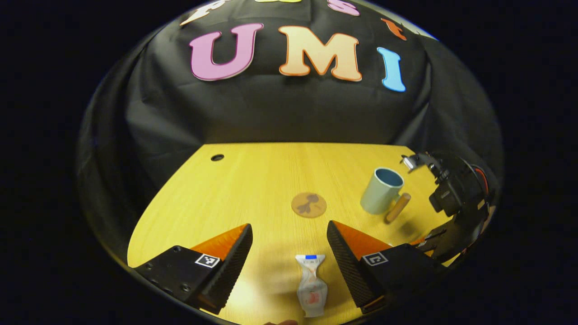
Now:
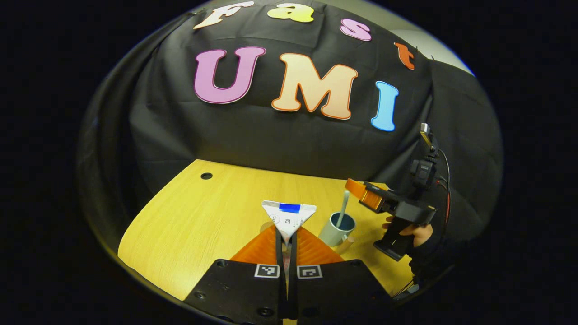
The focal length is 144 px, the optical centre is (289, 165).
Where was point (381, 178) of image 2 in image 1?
[401, 140]
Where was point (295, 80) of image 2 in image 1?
[299, 47]
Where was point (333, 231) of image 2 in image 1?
[383, 189]
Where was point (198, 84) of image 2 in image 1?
[195, 66]
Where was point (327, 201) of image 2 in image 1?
[358, 166]
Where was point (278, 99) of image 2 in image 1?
[285, 64]
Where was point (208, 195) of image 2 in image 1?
[221, 177]
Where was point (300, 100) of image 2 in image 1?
[309, 64]
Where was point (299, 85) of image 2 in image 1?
[304, 51]
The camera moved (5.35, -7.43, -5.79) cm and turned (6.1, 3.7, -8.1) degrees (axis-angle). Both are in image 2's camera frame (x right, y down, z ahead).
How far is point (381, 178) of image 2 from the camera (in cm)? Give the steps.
Same point in image 1: (401, 140)
Lens distortion: too large to triangulate
Depth by eye ~ 73.5 cm
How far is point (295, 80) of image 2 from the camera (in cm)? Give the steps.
Same point in image 1: (299, 47)
Lens distortion: too large to triangulate
Depth by eye ~ 47.3 cm
